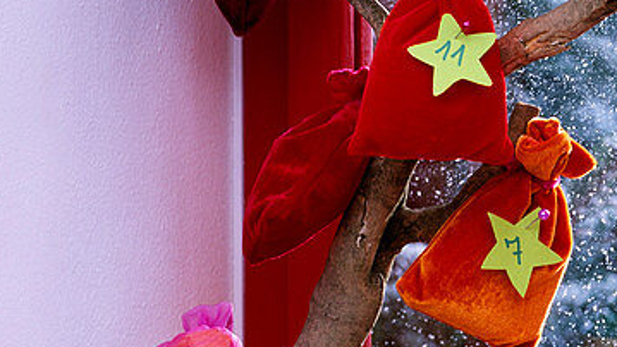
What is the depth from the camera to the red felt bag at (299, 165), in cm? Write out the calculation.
Edges: (362, 68), (266, 261)
Physical size across the line of sight ~ 11.9 cm
Size in pixels = sqrt((362 - 266)**2 + (261 - 68)**2) = 216 px
Focal length ~ 5600 px
Distance from the camera = focal length * physical size / size in pixels = 5600 * 11.9 / 216 = 308.5 cm
